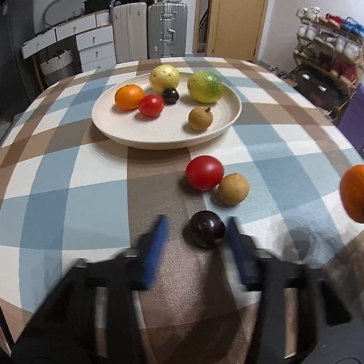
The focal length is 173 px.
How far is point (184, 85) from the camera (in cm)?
26.8
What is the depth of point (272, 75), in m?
0.414
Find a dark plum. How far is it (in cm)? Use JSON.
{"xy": [207, 229], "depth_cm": 11.1}
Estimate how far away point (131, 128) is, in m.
0.195
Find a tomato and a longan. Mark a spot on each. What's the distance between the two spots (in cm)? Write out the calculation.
Tomato: pixel (204, 172), depth ~ 13.6 cm
Longan: pixel (233, 188), depth ~ 13.0 cm
Offset in the image plane ~ 2.5 cm
Depth offset = 13.6 - 13.0 = 0.6 cm
Straight-line distance = sqrt(offset in the image plane**2 + depth offset**2) = sqrt(2.5**2 + 0.6**2) = 2.6 cm
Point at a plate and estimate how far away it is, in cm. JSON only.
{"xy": [156, 131], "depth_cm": 19.4}
